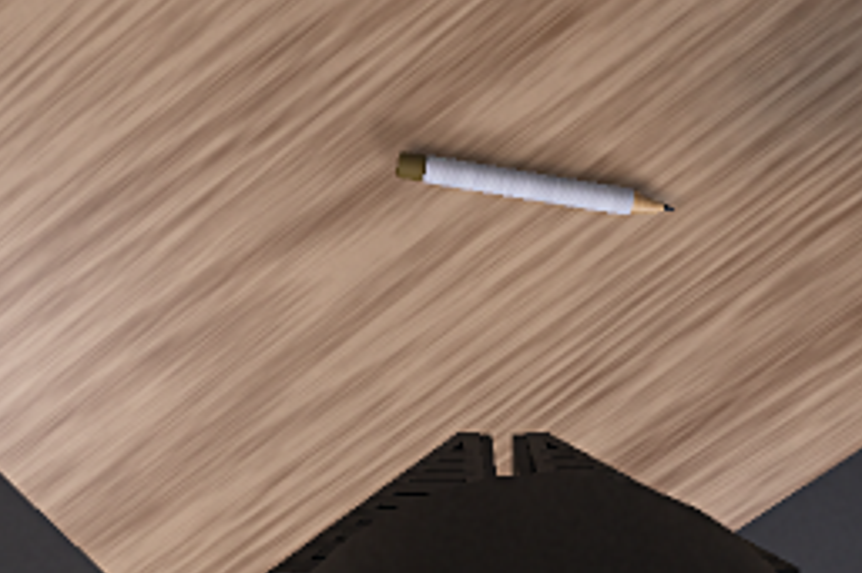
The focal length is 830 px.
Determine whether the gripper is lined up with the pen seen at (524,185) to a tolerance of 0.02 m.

No

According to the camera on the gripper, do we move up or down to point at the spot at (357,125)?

Up

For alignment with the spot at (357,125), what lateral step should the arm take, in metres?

Left 0.040 m

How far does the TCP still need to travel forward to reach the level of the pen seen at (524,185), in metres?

0.119 m

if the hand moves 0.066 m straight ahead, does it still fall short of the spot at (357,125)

Yes

